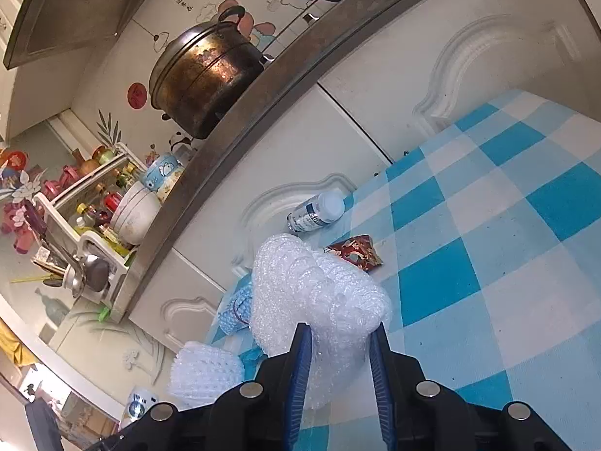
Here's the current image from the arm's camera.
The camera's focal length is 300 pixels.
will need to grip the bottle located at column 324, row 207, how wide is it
4.0 centimetres
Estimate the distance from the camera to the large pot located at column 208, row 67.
46.4 centimetres
